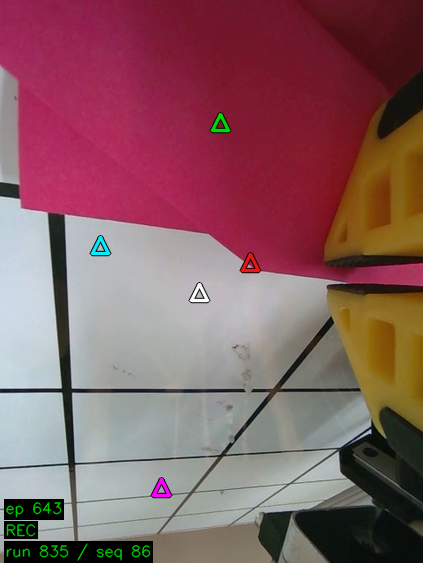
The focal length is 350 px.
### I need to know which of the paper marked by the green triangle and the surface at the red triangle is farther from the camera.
the surface at the red triangle

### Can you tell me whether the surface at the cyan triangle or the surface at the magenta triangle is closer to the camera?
the surface at the cyan triangle

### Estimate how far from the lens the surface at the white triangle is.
11.6 centimetres

